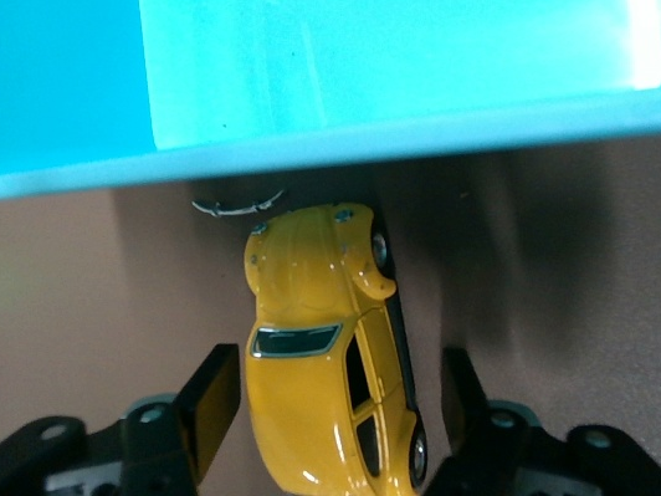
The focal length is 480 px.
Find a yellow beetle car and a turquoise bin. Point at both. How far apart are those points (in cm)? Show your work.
Yellow beetle car: pixel (329, 378), depth ≈ 13.6 cm
Turquoise bin: pixel (158, 39), depth ≈ 18.4 cm
Gap across the image ≈ 13.2 cm
Depth gap = 18.4 − 13.6 = 4.8 cm
Distance = √(gap across the image² + depth gap²) = √(13.2² + 4.8²) = 14.0 cm
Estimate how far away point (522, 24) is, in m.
0.138
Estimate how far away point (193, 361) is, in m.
0.197
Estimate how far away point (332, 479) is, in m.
0.137
